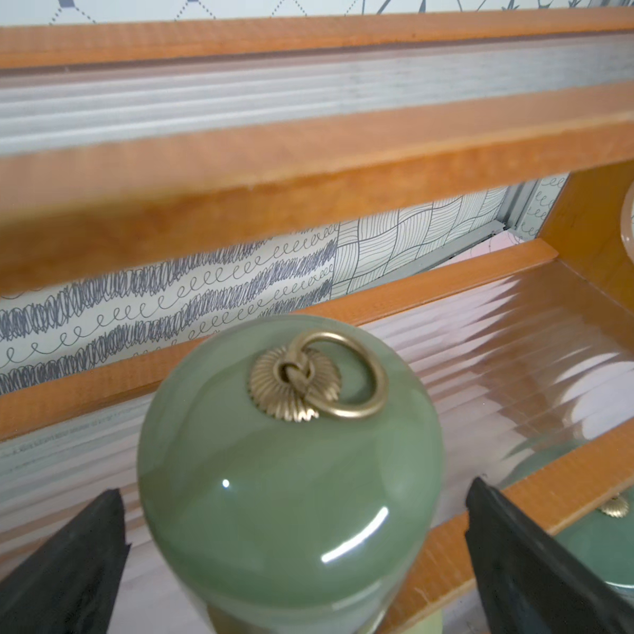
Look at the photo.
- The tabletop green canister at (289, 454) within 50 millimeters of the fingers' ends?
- Yes
